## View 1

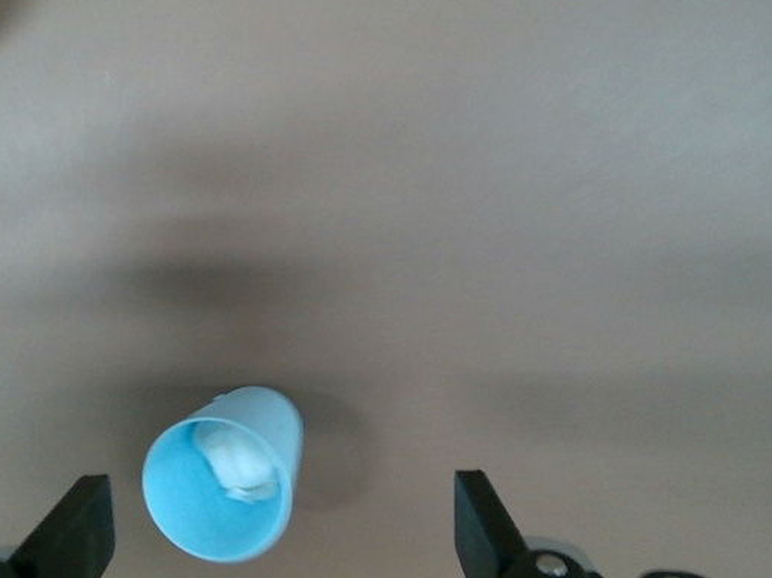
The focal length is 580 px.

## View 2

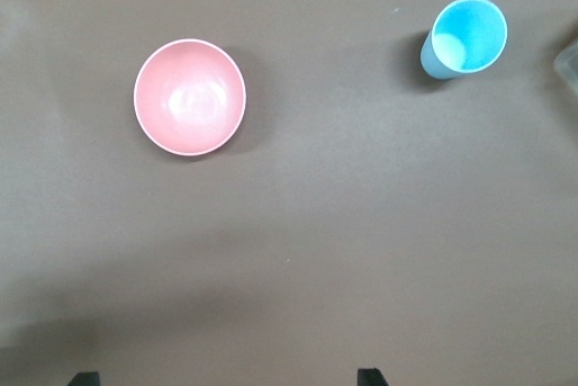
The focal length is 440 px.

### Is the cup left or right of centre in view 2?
Right

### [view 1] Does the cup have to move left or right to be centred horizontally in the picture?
Right

